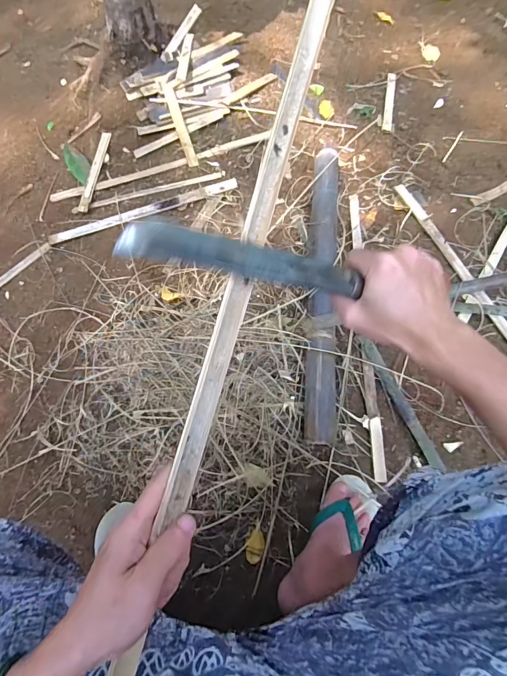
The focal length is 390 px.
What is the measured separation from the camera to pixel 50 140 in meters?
1.054

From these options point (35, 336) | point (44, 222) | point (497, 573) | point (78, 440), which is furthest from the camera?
point (44, 222)

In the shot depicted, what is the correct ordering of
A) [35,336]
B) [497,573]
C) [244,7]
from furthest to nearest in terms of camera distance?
[244,7] > [35,336] > [497,573]

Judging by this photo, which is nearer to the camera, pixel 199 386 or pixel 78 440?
pixel 199 386

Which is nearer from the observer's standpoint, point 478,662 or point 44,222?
point 478,662

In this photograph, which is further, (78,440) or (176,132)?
(176,132)

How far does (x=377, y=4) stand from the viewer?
1.459 m

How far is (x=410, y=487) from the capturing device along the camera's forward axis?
0.551 meters

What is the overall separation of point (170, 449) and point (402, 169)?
962mm

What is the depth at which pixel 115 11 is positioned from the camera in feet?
3.033

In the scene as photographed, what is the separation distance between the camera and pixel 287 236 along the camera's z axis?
0.986 meters

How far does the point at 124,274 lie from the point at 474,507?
81.1 centimetres

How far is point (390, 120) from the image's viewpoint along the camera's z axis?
119.4 cm

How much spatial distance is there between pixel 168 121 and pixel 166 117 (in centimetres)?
1.1

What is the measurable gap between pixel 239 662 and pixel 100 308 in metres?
0.708

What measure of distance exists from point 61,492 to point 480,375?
757mm

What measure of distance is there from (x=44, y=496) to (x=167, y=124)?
3.078 ft

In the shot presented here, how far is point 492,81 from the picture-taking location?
1.301 metres

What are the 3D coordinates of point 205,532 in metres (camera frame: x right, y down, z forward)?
(-0.091, 0.360, 0.720)

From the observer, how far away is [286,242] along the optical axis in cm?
98.5

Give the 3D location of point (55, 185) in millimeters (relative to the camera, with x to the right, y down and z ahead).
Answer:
(-531, -410, 996)

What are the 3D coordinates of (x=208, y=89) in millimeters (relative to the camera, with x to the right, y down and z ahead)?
(-124, -675, 1036)

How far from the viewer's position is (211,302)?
89.3 cm
